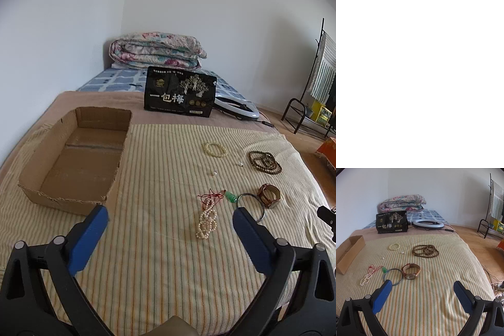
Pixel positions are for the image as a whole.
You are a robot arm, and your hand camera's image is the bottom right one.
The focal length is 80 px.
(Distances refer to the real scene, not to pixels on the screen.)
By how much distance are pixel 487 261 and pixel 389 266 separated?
44.56 inches

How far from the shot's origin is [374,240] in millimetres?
451

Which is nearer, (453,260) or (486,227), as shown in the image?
(453,260)

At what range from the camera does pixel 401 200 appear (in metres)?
1.010

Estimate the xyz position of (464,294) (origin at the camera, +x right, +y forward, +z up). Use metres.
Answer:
(0.048, 0.066, -0.044)

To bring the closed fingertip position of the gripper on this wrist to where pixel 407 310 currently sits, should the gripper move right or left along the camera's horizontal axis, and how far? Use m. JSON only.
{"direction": "left", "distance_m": 0.038}

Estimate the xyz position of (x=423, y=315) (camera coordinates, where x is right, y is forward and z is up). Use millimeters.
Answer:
(9, 154, -159)

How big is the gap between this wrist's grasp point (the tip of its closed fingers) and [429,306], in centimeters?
11.0

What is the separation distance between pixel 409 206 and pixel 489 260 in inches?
56.91

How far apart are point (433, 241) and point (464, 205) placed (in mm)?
1729

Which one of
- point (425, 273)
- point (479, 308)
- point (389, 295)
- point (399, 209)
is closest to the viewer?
point (479, 308)

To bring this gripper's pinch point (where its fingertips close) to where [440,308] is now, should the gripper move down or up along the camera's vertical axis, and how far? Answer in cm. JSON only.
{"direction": "down", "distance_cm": 10.3}

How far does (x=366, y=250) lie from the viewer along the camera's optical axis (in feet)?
1.223

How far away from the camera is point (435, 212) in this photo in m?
1.334

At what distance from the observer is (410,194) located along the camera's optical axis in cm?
133.8

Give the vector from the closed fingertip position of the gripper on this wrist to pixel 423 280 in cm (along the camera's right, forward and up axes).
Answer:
(0.6, 11.8, -4.4)

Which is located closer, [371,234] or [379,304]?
[379,304]

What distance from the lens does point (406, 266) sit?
0.274 metres

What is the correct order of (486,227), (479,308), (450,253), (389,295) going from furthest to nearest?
1. (486,227)
2. (450,253)
3. (389,295)
4. (479,308)

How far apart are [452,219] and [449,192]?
2.187 feet

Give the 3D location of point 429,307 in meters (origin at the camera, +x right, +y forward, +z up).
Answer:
(0.025, 0.170, -0.146)

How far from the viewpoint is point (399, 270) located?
10.72 inches

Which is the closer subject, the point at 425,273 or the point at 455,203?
the point at 425,273

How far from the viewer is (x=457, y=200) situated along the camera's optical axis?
1358 millimetres

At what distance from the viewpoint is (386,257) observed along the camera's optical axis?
326 millimetres

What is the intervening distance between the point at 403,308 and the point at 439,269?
0.594 feet

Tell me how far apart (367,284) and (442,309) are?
9.96 inches
